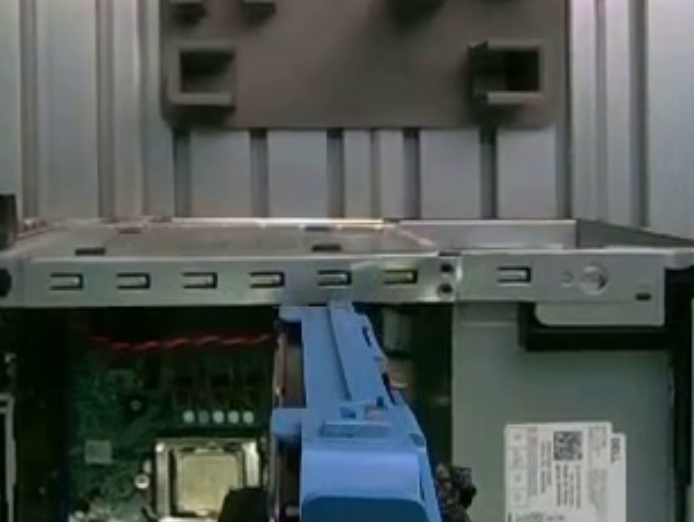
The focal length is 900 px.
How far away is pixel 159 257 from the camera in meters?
0.298

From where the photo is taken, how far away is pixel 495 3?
1.489 ft

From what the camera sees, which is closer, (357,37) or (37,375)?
(37,375)

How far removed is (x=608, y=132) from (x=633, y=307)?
186 mm

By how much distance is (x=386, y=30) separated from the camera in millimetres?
451

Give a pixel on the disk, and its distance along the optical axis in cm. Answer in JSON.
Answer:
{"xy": [350, 445], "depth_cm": 14.4}

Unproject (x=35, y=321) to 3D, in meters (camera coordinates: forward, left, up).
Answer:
(0.409, 0.144, -0.028)

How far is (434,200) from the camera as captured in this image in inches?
18.39

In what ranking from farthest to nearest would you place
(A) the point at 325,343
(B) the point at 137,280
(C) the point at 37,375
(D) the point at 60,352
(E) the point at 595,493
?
(D) the point at 60,352 > (C) the point at 37,375 > (E) the point at 595,493 > (B) the point at 137,280 > (A) the point at 325,343

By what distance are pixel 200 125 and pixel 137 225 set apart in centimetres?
6.8

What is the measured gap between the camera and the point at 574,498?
326 millimetres

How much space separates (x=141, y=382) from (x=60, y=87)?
0.156m

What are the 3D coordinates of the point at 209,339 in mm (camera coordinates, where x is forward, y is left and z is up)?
(452, 69, -38)

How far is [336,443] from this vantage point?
0.145 m

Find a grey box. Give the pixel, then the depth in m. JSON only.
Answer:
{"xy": [563, 457], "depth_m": 0.324}

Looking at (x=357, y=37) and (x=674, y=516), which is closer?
(x=674, y=516)

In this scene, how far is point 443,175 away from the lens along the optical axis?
46.6cm

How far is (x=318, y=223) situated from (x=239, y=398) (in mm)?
96

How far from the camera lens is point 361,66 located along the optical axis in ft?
1.483
